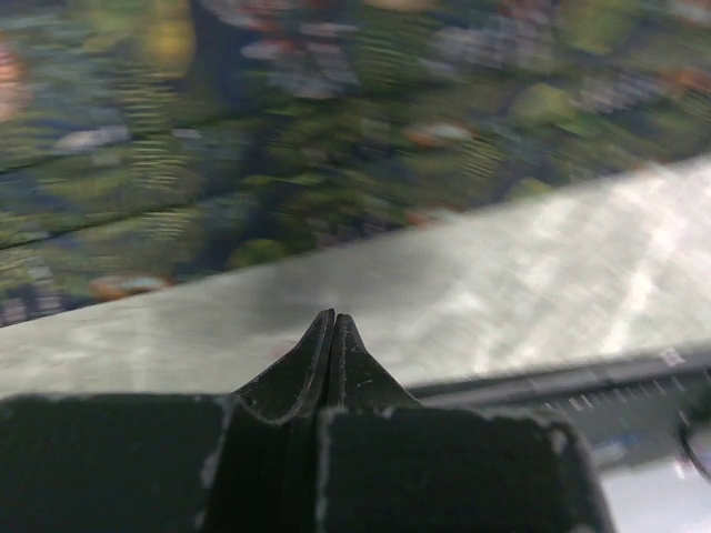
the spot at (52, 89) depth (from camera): 3.7 in
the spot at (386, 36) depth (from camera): 4.3 in
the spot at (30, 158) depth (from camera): 3.9 in
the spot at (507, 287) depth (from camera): 7.3 in
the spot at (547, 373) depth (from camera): 9.5 in
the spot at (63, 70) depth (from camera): 3.6 in
